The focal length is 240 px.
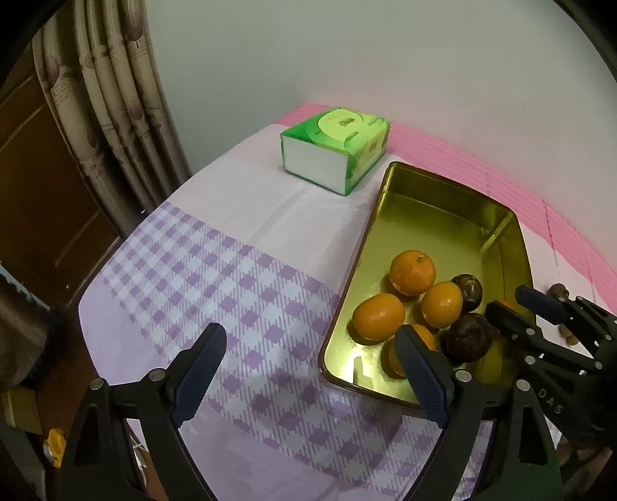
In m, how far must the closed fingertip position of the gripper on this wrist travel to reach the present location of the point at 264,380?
0.073

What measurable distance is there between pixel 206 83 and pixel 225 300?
0.718m

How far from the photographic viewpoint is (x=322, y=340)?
0.592 ft

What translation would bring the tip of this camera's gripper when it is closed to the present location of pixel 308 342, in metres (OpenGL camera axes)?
(0.000, -0.030, -0.049)

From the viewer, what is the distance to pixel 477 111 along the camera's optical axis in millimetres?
287

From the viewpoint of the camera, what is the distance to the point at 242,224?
0.251 meters

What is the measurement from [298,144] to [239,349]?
230 millimetres

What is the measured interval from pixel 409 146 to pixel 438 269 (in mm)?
256

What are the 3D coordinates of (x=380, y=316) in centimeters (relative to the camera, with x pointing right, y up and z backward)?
(5.1, -4.0, -16.2)

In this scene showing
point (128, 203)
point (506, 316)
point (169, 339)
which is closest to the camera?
point (506, 316)

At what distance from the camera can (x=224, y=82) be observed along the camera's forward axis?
1.675ft

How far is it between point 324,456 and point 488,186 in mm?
440

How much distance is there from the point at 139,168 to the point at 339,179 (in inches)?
35.37

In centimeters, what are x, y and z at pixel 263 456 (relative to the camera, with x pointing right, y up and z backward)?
(-3.5, -14.6, -13.0)

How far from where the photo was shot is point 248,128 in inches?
24.41

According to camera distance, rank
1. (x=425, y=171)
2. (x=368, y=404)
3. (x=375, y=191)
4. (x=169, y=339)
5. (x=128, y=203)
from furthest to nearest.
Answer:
(x=128, y=203) → (x=375, y=191) → (x=425, y=171) → (x=169, y=339) → (x=368, y=404)

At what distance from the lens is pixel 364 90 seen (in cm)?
38.5

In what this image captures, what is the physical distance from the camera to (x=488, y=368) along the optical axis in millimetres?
158

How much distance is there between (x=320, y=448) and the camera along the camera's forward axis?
0.444ft

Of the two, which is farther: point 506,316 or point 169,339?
point 169,339

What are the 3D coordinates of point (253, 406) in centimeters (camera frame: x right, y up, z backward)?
(-4.2, -10.9, -15.0)

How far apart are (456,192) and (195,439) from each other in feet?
1.189

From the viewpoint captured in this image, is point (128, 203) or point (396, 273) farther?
point (128, 203)

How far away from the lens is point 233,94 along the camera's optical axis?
538 mm

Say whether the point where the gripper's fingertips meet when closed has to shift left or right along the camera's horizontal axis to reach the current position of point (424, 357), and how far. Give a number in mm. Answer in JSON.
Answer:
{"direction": "right", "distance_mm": 45}

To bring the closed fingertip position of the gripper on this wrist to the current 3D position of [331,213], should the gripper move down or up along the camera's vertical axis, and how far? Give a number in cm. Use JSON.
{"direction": "up", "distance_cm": 8.7}

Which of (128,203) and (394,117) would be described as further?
(128,203)
